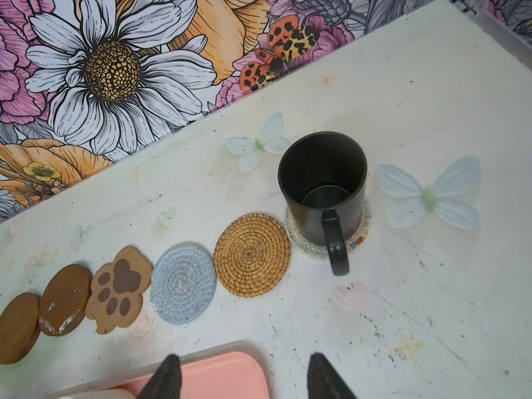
The forward offset of the upright black cup @ 322,187 from the gripper's fingertips along the tool axis is 23.9 cm.
Measured left/right from the fingertips, the upright black cup @ 322,187 sits 10.2 cm right.
